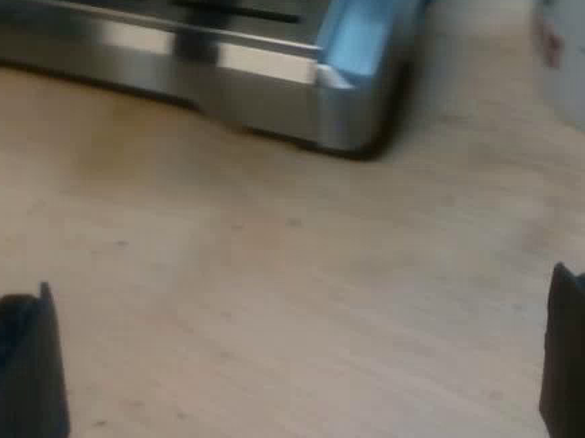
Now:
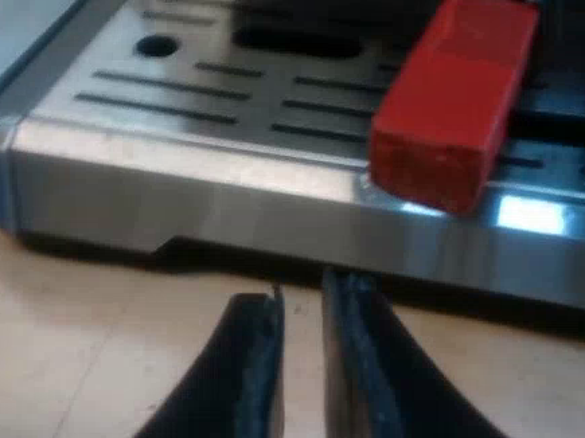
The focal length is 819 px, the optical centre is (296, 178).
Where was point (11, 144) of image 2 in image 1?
out of view
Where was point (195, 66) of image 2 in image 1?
out of view
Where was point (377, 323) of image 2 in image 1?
on the gripper
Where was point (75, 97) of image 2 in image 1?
out of view
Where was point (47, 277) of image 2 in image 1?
out of view
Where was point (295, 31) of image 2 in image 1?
out of view
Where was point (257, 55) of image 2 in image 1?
out of view
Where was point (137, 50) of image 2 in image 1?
out of view
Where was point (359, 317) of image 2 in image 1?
on the gripper
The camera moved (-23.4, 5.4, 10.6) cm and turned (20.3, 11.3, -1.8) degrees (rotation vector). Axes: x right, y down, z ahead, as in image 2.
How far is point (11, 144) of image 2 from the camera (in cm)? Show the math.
In image 1: out of view, so can't triangulate
Depth ≈ 30.4 cm
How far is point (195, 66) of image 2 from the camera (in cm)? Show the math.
In image 1: out of view, so can't triangulate
Depth ≈ 33.5 cm
